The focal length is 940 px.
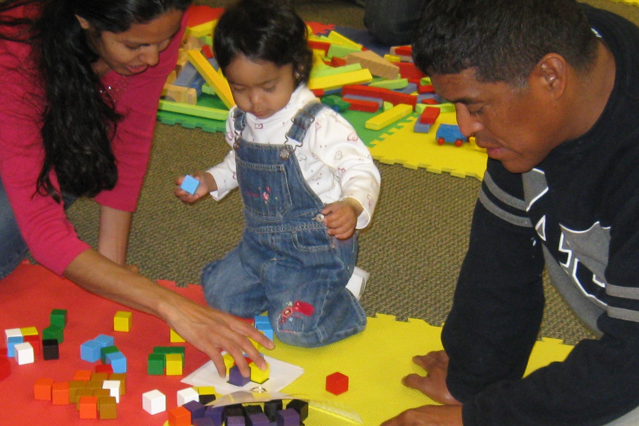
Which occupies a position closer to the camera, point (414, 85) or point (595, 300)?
point (595, 300)

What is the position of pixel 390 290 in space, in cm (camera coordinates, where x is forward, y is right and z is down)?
(243, 18, 20)

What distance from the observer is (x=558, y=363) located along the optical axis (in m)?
1.54

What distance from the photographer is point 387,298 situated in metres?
2.39

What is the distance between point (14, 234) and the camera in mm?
2365

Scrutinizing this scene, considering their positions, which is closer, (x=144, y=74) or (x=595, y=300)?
(x=595, y=300)

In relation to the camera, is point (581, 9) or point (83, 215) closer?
point (581, 9)

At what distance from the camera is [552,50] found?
1349 mm

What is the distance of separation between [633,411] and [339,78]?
2321 millimetres

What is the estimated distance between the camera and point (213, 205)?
113 inches

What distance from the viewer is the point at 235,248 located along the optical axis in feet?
7.91

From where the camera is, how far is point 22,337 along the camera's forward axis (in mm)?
2097

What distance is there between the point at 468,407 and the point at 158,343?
83cm

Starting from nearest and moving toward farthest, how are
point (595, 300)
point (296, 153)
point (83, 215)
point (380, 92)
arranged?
point (595, 300) < point (296, 153) < point (83, 215) < point (380, 92)

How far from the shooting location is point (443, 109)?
146 inches

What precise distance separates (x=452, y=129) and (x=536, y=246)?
165 cm

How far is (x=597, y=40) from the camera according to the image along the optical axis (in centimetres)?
142

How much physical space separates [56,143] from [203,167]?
110 centimetres

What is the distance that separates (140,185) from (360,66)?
175 centimetres

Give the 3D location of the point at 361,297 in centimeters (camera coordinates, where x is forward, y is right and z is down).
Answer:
(239, 11, 22)

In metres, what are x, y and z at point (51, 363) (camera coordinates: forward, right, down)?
(2.06, -0.59, 0.33)

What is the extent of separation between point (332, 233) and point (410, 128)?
1.67 metres

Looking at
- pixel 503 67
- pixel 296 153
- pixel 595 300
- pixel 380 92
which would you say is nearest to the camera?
pixel 503 67
